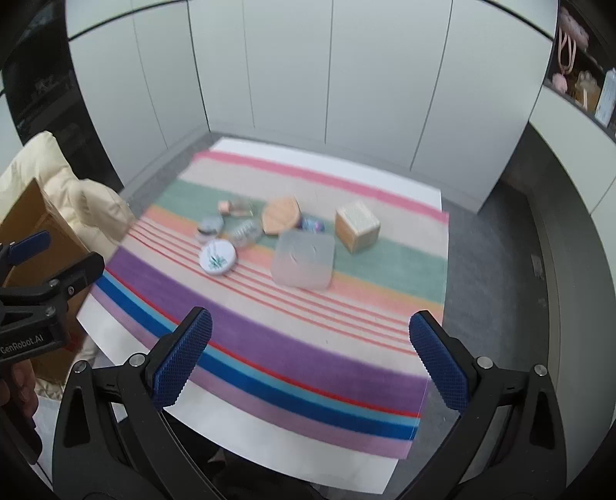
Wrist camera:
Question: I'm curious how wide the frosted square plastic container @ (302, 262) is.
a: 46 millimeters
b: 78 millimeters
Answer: b: 78 millimeters

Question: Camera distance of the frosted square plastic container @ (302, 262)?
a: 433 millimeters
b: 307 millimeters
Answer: b: 307 millimeters

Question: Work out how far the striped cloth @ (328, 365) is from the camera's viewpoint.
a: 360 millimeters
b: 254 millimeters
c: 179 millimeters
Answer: b: 254 millimeters

